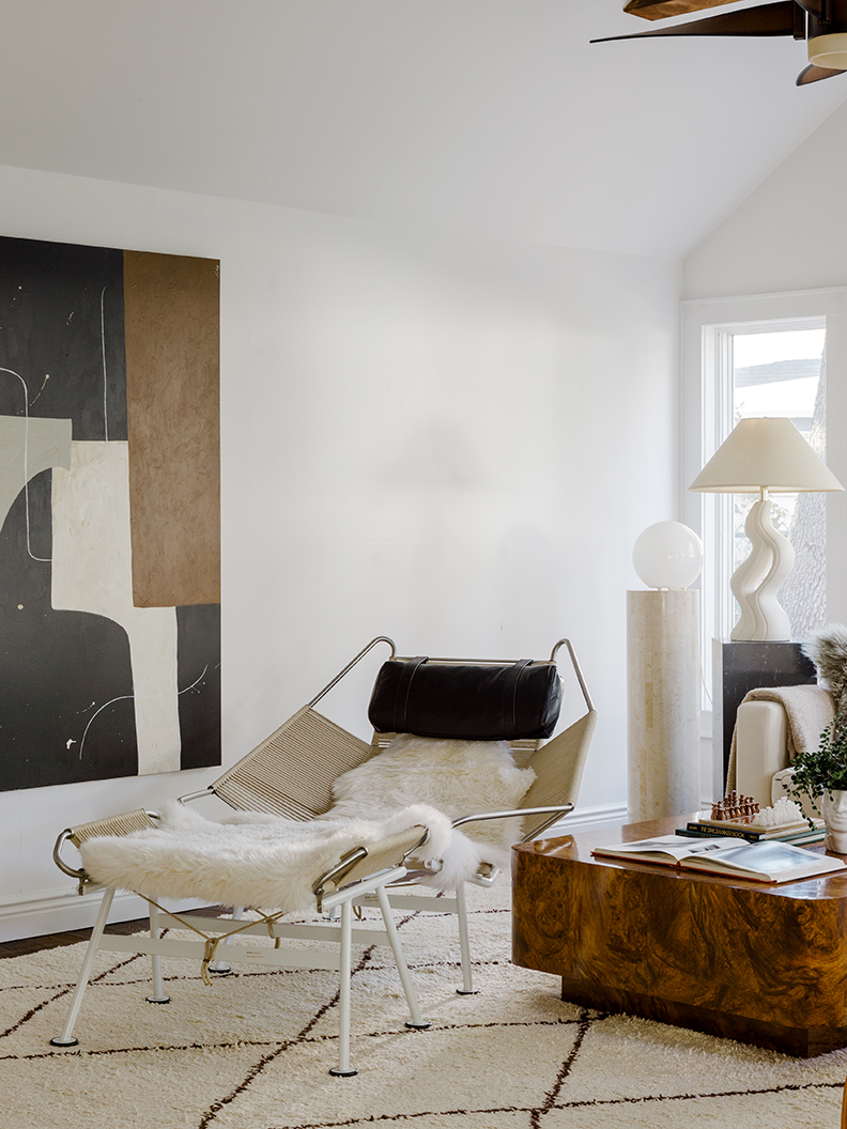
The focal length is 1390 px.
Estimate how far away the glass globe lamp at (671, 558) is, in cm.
485.2
